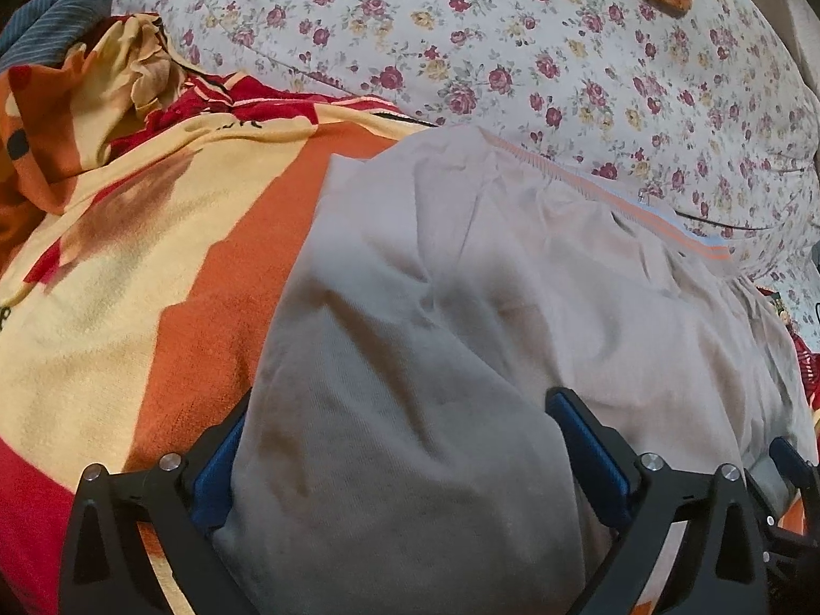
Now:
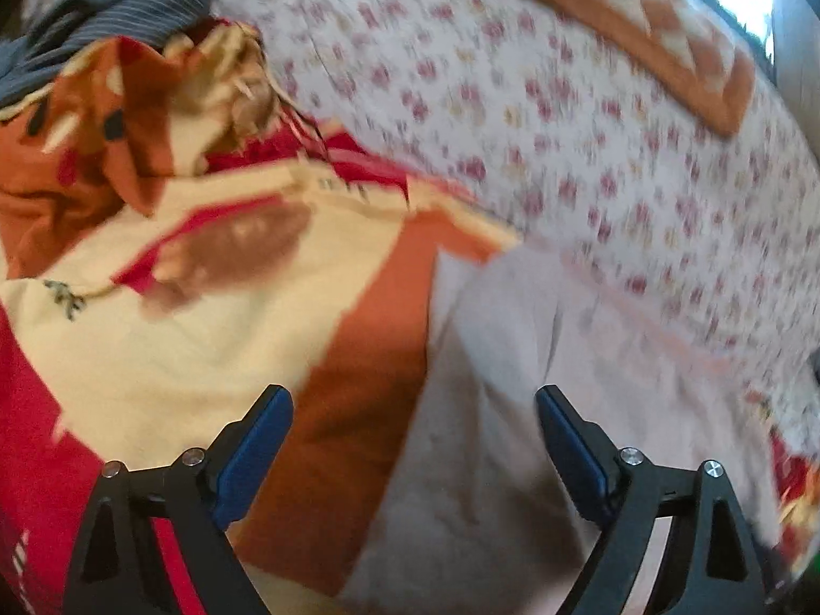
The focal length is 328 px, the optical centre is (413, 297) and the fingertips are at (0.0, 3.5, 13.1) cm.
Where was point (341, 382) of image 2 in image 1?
[199, 318]
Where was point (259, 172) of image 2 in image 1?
[158, 138]
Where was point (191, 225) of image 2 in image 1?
[92, 206]
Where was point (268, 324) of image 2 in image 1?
[137, 274]
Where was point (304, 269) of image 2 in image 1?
[180, 211]
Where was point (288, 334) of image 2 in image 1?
[155, 280]
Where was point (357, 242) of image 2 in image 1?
[244, 172]
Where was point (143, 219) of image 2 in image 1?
[57, 218]
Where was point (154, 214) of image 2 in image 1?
[65, 211]
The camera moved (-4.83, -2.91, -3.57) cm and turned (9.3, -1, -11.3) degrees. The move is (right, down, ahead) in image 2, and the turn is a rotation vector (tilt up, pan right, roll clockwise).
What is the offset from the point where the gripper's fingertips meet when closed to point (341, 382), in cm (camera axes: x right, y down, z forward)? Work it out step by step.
In image 1: (199, 318)
Lens distortion: too large to triangulate
Depth: about 14.1 cm
Right of the camera: about -3.2 cm
Down from the camera: about 3.8 cm
Offset = (right, down, depth) - fingertips = (-3.2, 3.8, 14.1) - (0.0, 3.5, 13.1) = (-3.2, 0.3, 1.0) cm
Would closing now pinch that exact spot? maybe
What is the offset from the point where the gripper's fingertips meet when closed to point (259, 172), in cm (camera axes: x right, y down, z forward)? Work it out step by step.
In image 1: (158, 138)
Lens distortion: too large to triangulate
Depth: about 24.8 cm
Right of the camera: about -13.3 cm
Down from the camera: about -10.9 cm
Offset = (right, down, depth) - fingertips = (-13.3, -10.9, 24.8) - (0.0, 3.5, 13.1) = (-13.3, -14.4, 11.7) cm
Would closing now pinch that exact spot? no
